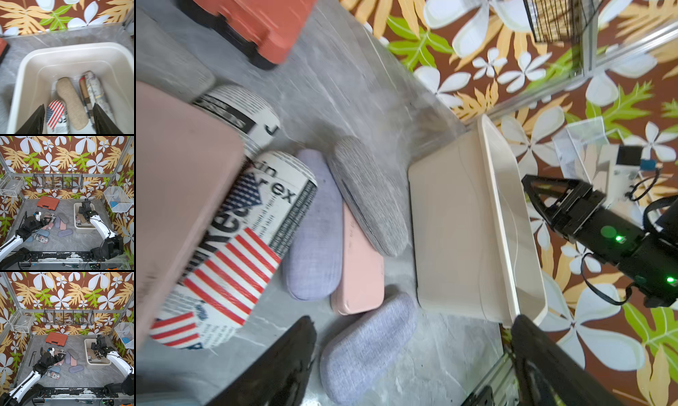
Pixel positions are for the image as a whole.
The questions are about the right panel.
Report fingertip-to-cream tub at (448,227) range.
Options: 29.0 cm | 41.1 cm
29.0 cm
